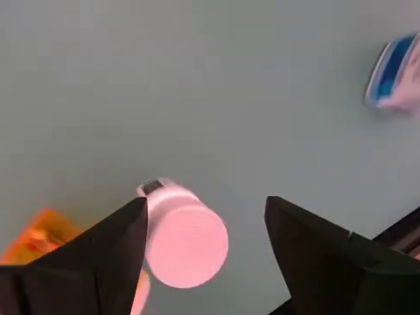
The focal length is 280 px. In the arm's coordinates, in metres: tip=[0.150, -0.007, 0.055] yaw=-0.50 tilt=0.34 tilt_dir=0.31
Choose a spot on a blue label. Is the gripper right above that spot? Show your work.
Blue label: pixel (414, 64)
Going straight down, the gripper lands at: (200, 200)
Gap right in the image: about 0.152 m
Gap up in the image: about 0.070 m
Image right, in the arm's axes = (cos(yaw), sin(yaw)) = (cos(-0.50), sin(-0.50)) = (0.878, -0.479)
Image up, in the arm's axes = (-sin(yaw), cos(yaw)) = (0.479, 0.878)
Move = gap right * image right + gap up * image up = 0.152 * (0.878, -0.479) + 0.070 * (0.479, 0.878) = (0.167, -0.011) m
Target = tip + move = (0.150, -0.007) + (0.167, -0.011) = (0.317, -0.018) m
Length of the move = sqrt(0.167^2 + (-0.011)^2) = 0.167 m
Lined up (within 0.02 m)? 0.167 >= 0.02, so no
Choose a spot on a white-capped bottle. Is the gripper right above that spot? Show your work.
White-capped bottle: pixel (185, 241)
Going straight down, the gripper lands at: (200, 200)
Gap right in the image: about -0.007 m
Gap up in the image: about -0.015 m
Image right, in the arm's axes = (cos(yaw), sin(yaw)) = (cos(-0.50), sin(-0.50)) = (0.878, -0.479)
Image up, in the arm's axes = (-sin(yaw), cos(yaw)) = (0.479, 0.878)
Move = gap right * image right + gap up * image up = -0.007 * (0.878, -0.479) + (-0.015) * (0.479, 0.878) = (-0.013, -0.010) m
Target = tip + move = (0.150, -0.007) + (-0.013, -0.010) = (0.137, -0.017) m
Length of the move = sqrt((-0.013)^2 + (-0.010)^2) = 0.016 m
Lined up (within 0.02 m)? 0.016 < 0.02, so yes
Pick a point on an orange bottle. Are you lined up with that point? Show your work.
Orange bottle: pixel (38, 236)
Going straight down, the gripper lands at: (200, 200)
Gap right in the image: about -0.077 m
Gap up in the image: about -0.032 m
Image right, in the arm's axes = (cos(yaw), sin(yaw)) = (cos(-0.50), sin(-0.50)) = (0.878, -0.479)
Image up, in the arm's axes = (-sin(yaw), cos(yaw)) = (0.479, 0.878)
Move = gap right * image right + gap up * image up = -0.077 * (0.878, -0.479) + (-0.032) * (0.479, 0.878) = (-0.083, 0.009) m
Target = tip + move = (0.150, -0.007) + (-0.083, 0.009) = (0.067, 0.002) m
Length of the move = sqrt((-0.083)^2 + 0.009^2) = 0.083 m
Lined up (within 0.02 m)? 0.083 >= 0.02, so no
